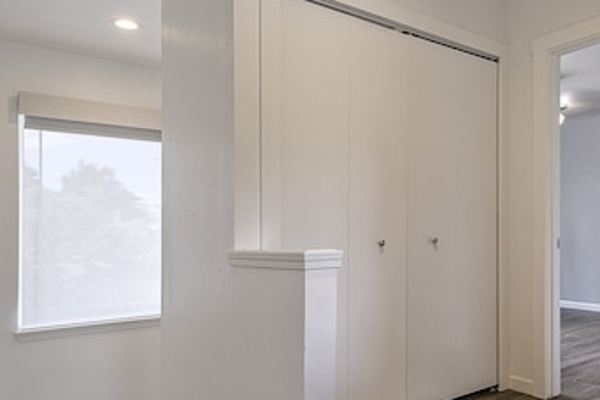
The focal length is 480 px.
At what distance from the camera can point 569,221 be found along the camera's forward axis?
597cm

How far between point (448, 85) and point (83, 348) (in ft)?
11.3

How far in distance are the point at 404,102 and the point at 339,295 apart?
109cm

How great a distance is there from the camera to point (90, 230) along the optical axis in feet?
14.0

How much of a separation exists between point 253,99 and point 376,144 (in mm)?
688

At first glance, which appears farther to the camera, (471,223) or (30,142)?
(30,142)

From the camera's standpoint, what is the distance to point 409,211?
8.37 feet

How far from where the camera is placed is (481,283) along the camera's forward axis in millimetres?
2746

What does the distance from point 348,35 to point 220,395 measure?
1.80 meters

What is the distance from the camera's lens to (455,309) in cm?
264

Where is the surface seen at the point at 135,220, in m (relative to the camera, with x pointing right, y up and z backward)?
(-1.36, -0.19, -4.46)

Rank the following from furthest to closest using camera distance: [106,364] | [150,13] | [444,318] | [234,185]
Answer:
[106,364] > [150,13] > [444,318] > [234,185]

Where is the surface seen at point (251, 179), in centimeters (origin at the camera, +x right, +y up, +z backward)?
(-19, 8, -213)

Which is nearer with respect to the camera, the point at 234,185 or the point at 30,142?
the point at 234,185

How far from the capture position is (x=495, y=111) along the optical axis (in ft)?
9.38

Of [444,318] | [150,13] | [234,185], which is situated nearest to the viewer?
[234,185]

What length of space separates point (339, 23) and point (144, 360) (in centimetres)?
329

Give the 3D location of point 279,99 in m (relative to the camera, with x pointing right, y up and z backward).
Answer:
(-0.07, 0.45, -2.23)

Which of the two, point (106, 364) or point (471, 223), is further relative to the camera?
point (106, 364)

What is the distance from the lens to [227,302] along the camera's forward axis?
7.12 ft

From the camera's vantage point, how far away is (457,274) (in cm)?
266

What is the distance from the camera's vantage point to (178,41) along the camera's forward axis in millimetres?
2793

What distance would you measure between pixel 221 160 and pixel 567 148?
18.1 ft
